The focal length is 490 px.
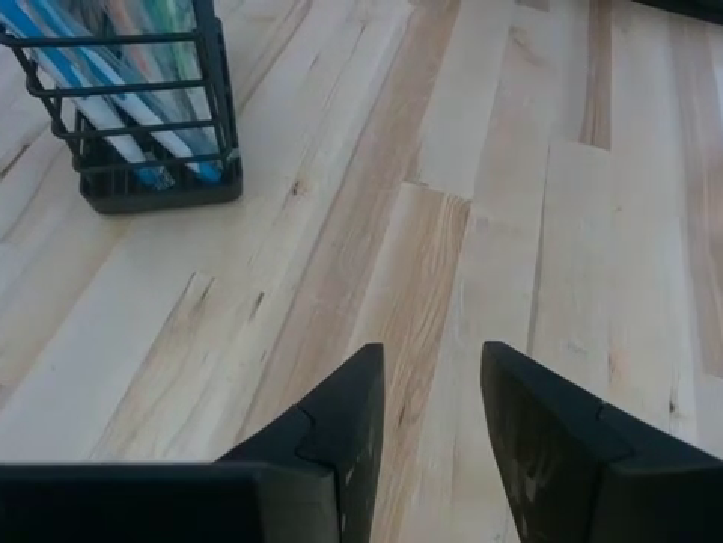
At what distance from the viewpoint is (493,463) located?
0.21 m

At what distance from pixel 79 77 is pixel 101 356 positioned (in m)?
0.12

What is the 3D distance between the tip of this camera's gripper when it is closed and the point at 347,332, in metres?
0.14

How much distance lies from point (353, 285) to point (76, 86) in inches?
5.91

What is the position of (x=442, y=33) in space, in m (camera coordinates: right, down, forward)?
(0.064, -0.188, 0.383)

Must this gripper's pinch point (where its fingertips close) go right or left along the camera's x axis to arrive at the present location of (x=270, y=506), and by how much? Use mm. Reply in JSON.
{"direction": "left", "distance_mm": 24}

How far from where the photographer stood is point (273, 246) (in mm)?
267

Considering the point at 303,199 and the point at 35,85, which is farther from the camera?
the point at 303,199

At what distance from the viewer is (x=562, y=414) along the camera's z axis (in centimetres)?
6.9

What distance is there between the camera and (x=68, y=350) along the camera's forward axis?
9.07 inches

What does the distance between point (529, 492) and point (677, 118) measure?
0.38 meters

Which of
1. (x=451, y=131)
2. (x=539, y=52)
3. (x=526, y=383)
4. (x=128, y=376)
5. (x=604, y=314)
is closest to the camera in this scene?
(x=526, y=383)

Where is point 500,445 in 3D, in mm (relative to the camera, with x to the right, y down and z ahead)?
(27, 33, 91)

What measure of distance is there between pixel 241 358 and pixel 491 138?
215 millimetres

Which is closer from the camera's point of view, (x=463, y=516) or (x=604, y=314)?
(x=463, y=516)

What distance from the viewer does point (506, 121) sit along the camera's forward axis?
1.099 ft

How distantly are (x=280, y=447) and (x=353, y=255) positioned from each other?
0.21m

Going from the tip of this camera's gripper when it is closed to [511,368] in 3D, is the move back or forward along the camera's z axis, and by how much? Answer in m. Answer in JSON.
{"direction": "back", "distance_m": 0.021}

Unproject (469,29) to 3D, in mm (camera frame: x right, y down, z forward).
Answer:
(88, -196, 390)

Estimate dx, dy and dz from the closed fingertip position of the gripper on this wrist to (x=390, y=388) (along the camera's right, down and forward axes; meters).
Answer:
(-0.003, 0.035, 0.122)

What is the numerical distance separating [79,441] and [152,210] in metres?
0.12

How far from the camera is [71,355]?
0.23m

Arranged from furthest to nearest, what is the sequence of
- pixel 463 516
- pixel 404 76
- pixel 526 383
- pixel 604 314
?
1. pixel 404 76
2. pixel 604 314
3. pixel 463 516
4. pixel 526 383

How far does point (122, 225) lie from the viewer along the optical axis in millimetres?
268

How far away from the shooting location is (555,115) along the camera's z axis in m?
0.34

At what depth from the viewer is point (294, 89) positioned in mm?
335

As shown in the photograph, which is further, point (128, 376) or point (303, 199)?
point (303, 199)
